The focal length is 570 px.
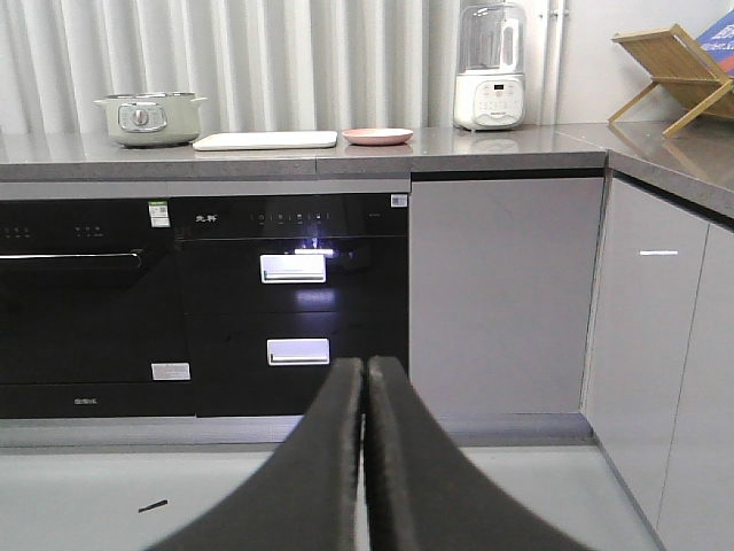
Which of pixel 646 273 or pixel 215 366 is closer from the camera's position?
pixel 646 273

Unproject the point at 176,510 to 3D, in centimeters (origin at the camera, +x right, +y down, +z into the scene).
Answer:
(-47.3, 62.2, 142.2)

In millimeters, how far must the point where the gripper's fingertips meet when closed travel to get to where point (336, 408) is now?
28

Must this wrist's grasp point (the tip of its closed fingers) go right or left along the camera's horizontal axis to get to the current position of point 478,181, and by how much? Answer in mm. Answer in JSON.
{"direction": "right", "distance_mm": 268}

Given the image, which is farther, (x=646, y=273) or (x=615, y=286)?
(x=615, y=286)

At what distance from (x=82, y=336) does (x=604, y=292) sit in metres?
1.342

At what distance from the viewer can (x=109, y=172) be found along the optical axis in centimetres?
136.8

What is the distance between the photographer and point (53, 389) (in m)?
1.572

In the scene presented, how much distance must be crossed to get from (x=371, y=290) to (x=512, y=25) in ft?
2.963

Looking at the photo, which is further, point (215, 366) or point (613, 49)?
point (613, 49)

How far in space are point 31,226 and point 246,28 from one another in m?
0.944

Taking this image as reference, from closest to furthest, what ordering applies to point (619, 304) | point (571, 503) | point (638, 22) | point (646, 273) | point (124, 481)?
1. point (646, 273)
2. point (619, 304)
3. point (571, 503)
4. point (124, 481)
5. point (638, 22)

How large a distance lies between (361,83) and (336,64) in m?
0.105

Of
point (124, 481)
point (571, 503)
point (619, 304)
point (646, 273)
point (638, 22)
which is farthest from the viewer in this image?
point (638, 22)

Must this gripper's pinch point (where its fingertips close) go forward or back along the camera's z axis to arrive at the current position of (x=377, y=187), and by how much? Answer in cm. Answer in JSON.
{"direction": "forward", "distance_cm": 126.3}

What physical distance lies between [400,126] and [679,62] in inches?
33.53

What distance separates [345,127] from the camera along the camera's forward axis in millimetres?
1956

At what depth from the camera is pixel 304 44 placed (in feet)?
6.113

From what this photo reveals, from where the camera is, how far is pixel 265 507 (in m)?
0.066

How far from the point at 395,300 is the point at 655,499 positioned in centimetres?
71.3

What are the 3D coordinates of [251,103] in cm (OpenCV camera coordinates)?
(-40.1, -54.0, 198.3)

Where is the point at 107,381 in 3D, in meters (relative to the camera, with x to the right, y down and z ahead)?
(-0.710, 0.335, 1.567)

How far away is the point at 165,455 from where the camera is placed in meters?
1.625

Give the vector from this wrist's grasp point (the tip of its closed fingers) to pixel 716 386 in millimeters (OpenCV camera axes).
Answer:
(570, 178, 819)

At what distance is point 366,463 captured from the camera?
106 mm

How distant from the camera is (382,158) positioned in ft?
4.426

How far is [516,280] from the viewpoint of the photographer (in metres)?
1.457
